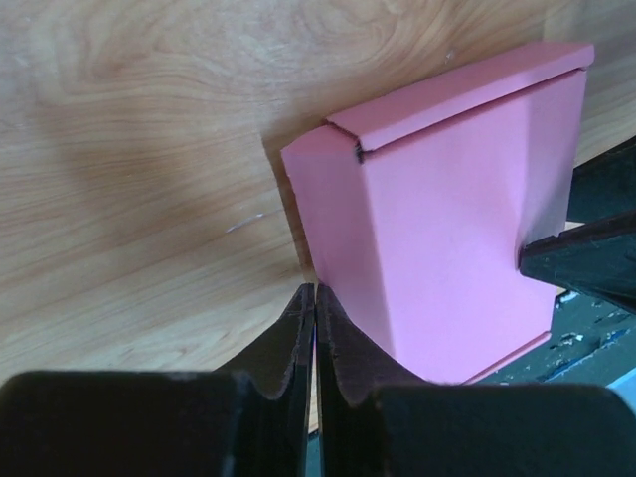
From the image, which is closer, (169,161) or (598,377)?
(169,161)

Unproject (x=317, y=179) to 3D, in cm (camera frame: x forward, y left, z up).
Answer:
(12.4, 0.0, 1.7)

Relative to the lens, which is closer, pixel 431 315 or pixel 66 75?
pixel 66 75

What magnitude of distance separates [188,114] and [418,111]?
6.2cm

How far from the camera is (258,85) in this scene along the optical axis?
118 mm

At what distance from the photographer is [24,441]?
0.03 m

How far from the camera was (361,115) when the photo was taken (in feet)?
0.40

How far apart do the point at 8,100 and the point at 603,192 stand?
0.621 feet

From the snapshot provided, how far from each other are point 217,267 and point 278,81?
0.06 metres

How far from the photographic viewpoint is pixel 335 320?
108 millimetres

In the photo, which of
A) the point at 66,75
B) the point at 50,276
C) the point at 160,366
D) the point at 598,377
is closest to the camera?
the point at 66,75

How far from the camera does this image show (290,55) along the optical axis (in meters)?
0.12

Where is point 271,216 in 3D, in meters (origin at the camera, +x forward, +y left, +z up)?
(0.139, 0.015, 0.007)

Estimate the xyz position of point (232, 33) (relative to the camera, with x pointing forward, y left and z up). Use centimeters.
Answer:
(10.9, 2.2, 5.2)

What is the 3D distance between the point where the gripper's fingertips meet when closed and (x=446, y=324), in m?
0.05

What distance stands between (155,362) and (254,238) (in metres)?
0.06

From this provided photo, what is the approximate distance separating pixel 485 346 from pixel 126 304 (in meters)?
0.14

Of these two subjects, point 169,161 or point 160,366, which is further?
point 160,366

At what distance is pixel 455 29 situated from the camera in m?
0.13

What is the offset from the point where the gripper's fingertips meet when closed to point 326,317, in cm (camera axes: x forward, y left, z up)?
(-3.9, -0.3, -0.1)

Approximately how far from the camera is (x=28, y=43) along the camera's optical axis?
3.70 inches

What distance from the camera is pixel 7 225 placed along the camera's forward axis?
10.9cm

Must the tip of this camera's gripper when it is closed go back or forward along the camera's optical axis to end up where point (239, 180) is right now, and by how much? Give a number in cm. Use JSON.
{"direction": "back", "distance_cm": 2.1}

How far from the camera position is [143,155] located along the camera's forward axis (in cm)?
11.4

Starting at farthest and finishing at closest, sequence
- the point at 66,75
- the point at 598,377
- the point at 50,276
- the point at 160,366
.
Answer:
the point at 598,377, the point at 160,366, the point at 50,276, the point at 66,75

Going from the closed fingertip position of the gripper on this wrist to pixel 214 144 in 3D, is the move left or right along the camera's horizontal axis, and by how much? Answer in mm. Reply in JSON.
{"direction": "left", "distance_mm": 28}

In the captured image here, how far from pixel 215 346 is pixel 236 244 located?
42 mm
